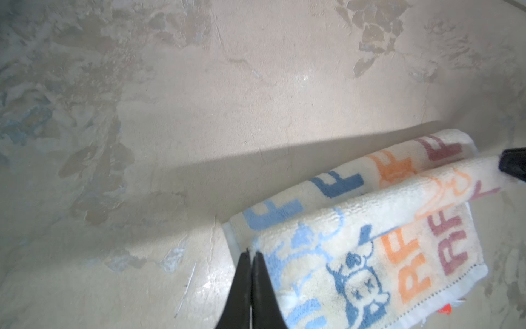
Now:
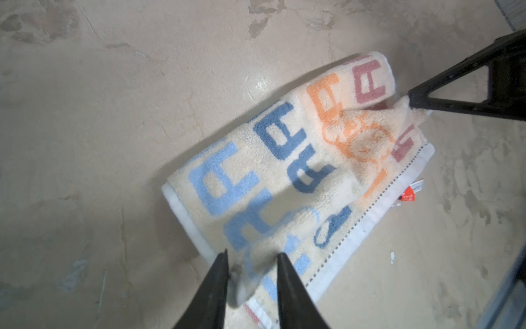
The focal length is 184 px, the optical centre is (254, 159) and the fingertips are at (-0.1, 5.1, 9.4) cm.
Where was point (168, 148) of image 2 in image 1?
[261, 170]
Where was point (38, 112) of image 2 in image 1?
[167, 112]
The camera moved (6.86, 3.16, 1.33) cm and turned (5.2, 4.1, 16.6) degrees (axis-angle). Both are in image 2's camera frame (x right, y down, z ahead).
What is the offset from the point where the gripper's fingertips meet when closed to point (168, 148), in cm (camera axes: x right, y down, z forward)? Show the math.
Match in image 1: (261, 170)
Lens distortion: small
With the camera's turn undone = (261, 170) rotated by (-5.2, -4.1, -16.6) degrees = (253, 186)
Shift in x = 253 − 168 = 85 px
Pixels from centre = 253 − 254 = -1 px
Depth = (focal length × move right − pixels from centre × move ahead) / shift = (184 × 6.86 − (-1) × 1.33) / 85 = (1262.24 − (-1.33)) / 85 = 1263.57 / 85 = 14.9 cm
Right of the camera = (x − centre x) × depth / focal length = (168 − 254) × 14.9 / 184 = -7.0 cm
Down from the camera = (y − centre y) × depth / focal length = (148 − 159) × 14.9 / 184 = -0.9 cm
Offset = (right, down, depth) − fingertips = (-7.0, -0.9, 14.9) − (-0.1, 5.1, 9.4) = (-6.9, -6.0, 5.5) cm
Would closing now pinch that exact spot? no
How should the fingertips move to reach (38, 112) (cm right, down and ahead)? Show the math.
Match in image 1: (167, 112)
Lens distortion: small
With the camera's turn undone = (167, 112) rotated by (-5.2, -4.1, -16.6) degrees = (144, 157)
Shift in x = 144 − 38 = 106 px
Pixels from centre = 144 − 254 = -110 px
Depth = (focal length × move right − pixels from centre × move ahead) / shift = (184 × 6.86 − (-110) × 1.33) / 106 = (1262.24 − (-146.3)) / 106 = 1408.54 / 106 = 13.3 cm
Right of the camera ≈ -15.6 cm
Down from the camera ≈ -3.2 cm
Offset = (right, down, depth) − fingertips = (-15.6, -3.2, 13.3) − (-0.1, 5.1, 9.4) = (-15.5, -8.3, 3.9) cm
Would closing now pinch that exact spot? no
